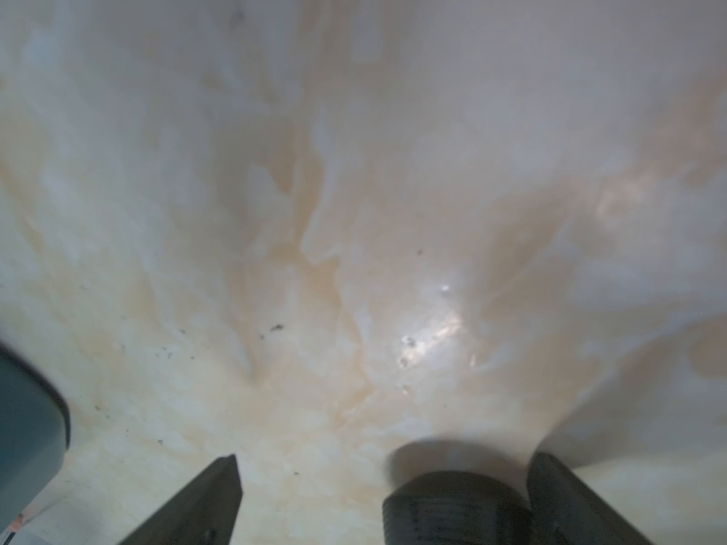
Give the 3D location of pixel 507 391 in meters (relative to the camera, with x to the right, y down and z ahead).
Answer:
(0.038, 0.029, 0.077)

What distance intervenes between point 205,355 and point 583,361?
0.116 metres

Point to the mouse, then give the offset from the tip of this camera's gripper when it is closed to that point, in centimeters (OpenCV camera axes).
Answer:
(457,504), offset (2.2, 1.3, -0.1)

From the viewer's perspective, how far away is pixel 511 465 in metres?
0.090

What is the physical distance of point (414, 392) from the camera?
0.288 ft

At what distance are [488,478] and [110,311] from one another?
0.143 m

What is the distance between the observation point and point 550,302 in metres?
0.062

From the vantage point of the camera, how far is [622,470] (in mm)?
77

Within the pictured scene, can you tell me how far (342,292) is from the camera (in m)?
0.079

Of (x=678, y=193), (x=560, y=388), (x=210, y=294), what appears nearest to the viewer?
(x=678, y=193)

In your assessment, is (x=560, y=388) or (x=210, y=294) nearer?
(x=560, y=388)

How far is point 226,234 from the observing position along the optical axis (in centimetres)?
8.2

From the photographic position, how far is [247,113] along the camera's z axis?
0.213ft

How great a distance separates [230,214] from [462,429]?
8.6cm

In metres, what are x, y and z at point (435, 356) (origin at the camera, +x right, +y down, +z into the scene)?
(0.019, 0.021, 0.079)

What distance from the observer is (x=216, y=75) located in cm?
6.4

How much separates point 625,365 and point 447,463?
6.3 centimetres

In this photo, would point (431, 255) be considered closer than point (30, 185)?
Yes
